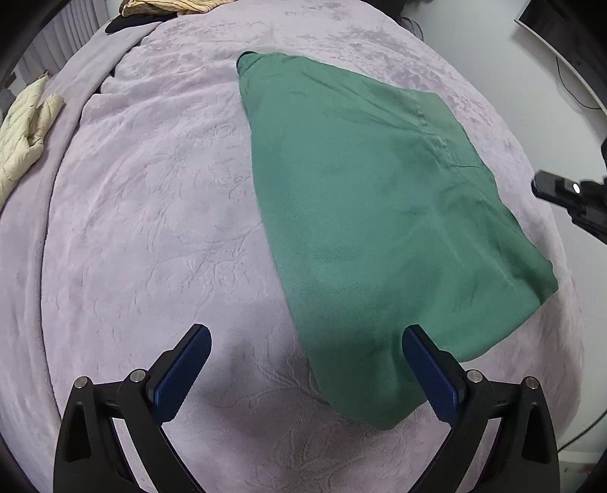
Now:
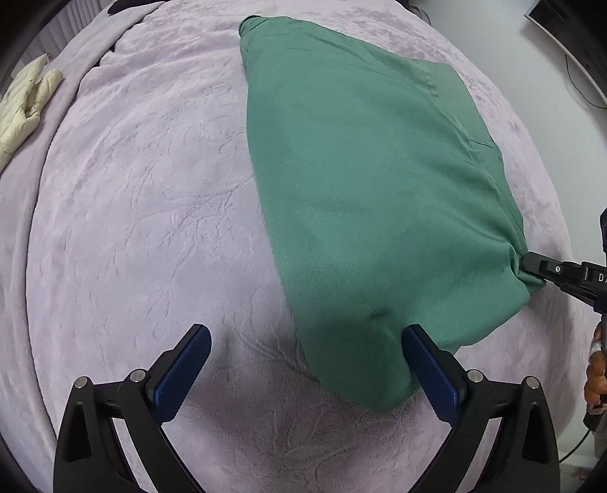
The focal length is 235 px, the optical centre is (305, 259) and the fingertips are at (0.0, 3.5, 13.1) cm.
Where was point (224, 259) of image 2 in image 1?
[241, 301]
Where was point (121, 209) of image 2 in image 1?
[138, 251]
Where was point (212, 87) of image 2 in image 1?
[217, 127]
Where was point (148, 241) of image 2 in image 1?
[168, 284]
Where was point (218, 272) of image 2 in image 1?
[237, 312]
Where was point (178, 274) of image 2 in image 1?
[200, 314]
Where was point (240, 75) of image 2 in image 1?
[243, 115]
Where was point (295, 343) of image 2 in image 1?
[308, 372]
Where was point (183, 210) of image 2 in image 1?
[199, 255]
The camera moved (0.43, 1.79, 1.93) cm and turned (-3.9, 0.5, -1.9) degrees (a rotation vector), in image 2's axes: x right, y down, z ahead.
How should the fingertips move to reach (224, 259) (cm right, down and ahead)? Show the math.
Match in image 1: (241, 301)
Lens distortion: small
Corrected for the turn = (241, 301) rotated by (3.9, -0.5, 1.9) degrees = (238, 283)
Shift in y = 283 - 259 = 24 px
Pixels from centre = 283 - 259 = 24 px
Depth = (focal length × move down - pixels from centre × move ahead) / shift = (235 × 1.79 - 24 × 1.93) / 24 = (420.65 - 46.32) / 24 = 374.33 / 24 = 15.6 cm
Right of the camera ≈ -5.6 cm
Down from the camera ≈ 0.0 cm
From the fingertips = (right, down, depth) - fingertips = (-5.6, 0.0, 15.6) - (0.0, 3.5, 13.1) = (-5.6, -3.5, 2.5) cm
Is that point where the fingertips would close? no
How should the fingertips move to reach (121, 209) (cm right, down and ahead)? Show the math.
Match in image 1: (138, 251)
Lens distortion: too large to triangulate
Depth ≈ 14.3 cm
Right of the camera ≈ -14.8 cm
Down from the camera ≈ -4.0 cm
From the fingertips = (right, down, depth) - fingertips = (-14.8, -4.0, 14.3) - (0.0, 3.5, 13.1) = (-14.8, -7.5, 1.2) cm
Is that point where the fingertips would close? no
